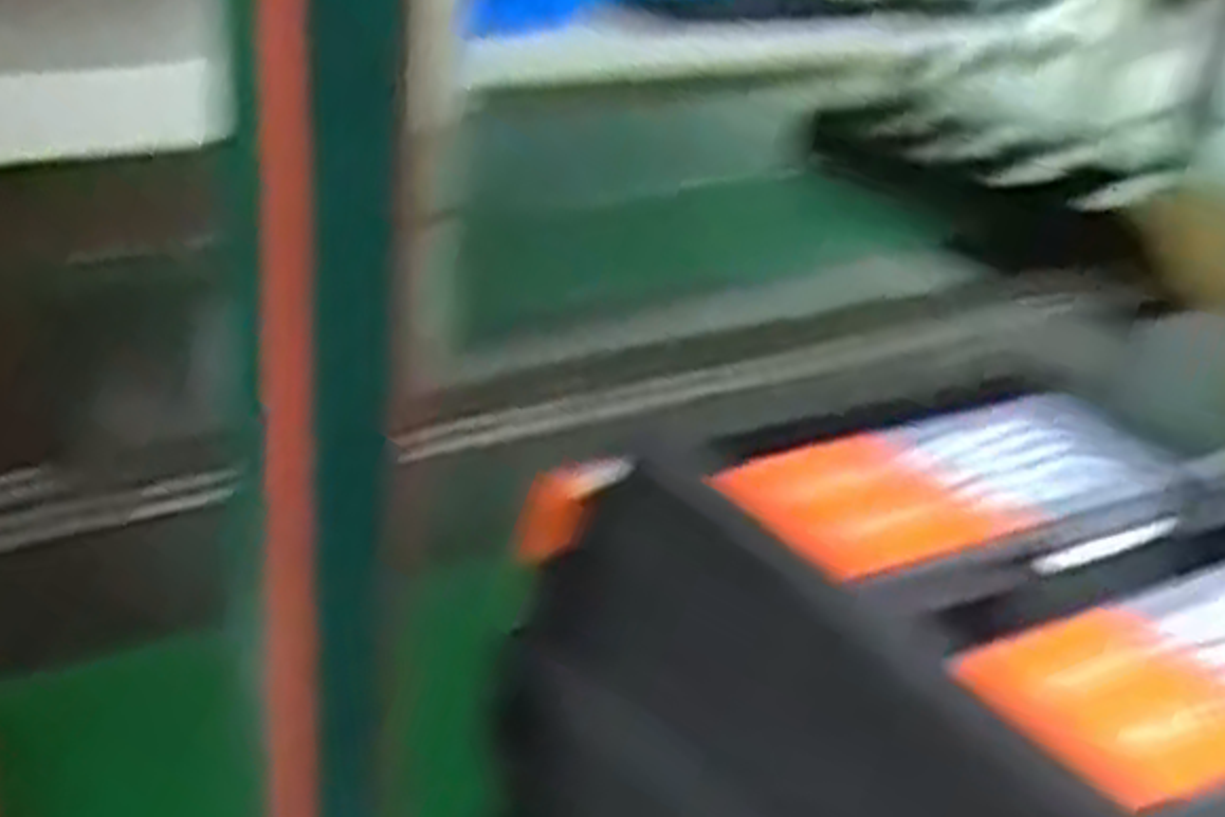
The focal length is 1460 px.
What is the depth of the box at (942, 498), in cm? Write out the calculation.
Edges: (767, 527), (1147, 444)
True size ~ 14.6 cm
Size in pixels = sqrt((1147 - 767)**2 + (527 - 444)**2) = 389 px
Distance = focal length * true size / size in pixels = 1460 * 14.6 / 389 = 54.8 cm
